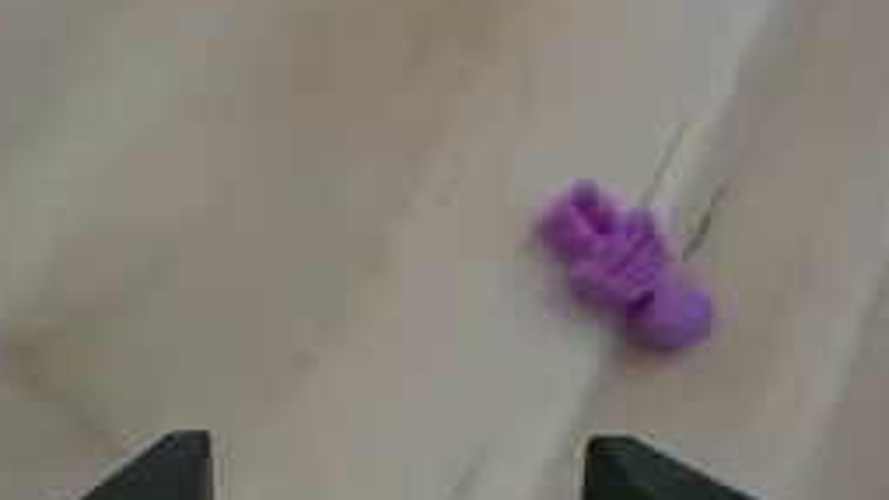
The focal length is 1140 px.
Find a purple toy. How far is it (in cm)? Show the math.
Pixel: (607, 243)
Opposite edges: (568, 190), (677, 349)
Size in the image = √((677 - 568)² + (349 - 190)²) = 193 px
True size ≈ 3.3 cm
Distance from the camera = focal length · true size / size in the image = 1140 · 3.3 / 193 = 19.5 cm
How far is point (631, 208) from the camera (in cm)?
21.1
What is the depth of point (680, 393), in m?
0.203
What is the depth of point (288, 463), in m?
0.183
